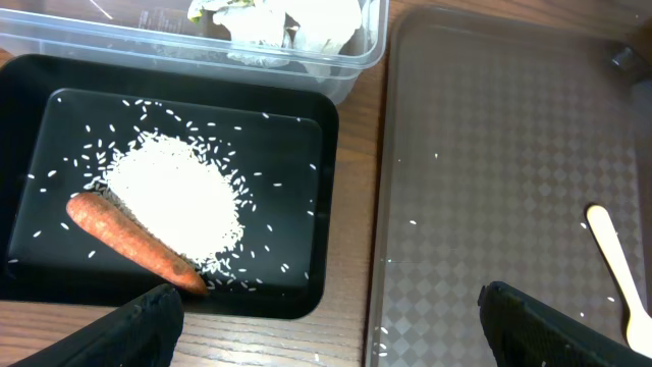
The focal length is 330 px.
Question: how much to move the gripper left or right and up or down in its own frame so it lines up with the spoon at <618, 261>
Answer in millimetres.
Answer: right 288 mm, down 139 mm

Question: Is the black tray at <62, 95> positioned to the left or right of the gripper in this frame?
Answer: left

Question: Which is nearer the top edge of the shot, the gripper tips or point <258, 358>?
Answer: the gripper tips

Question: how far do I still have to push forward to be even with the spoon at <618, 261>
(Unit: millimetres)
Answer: 188 mm

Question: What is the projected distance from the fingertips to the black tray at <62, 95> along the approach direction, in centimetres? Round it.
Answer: 23 cm

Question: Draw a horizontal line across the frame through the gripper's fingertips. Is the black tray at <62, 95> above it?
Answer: yes

